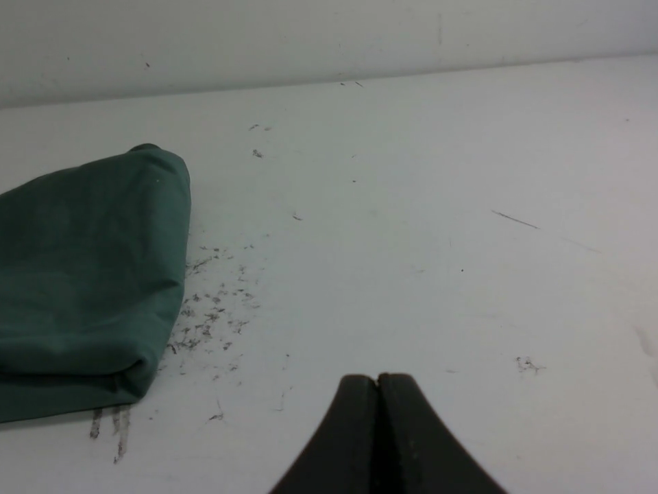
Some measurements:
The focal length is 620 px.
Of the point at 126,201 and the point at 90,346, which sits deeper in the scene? It would be the point at 126,201.
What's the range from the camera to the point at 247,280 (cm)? Somewhere near 41.2 centimetres.
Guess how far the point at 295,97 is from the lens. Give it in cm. Somewhere near 71.0 centimetres.
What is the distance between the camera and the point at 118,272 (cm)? That's 39.3 centimetres.
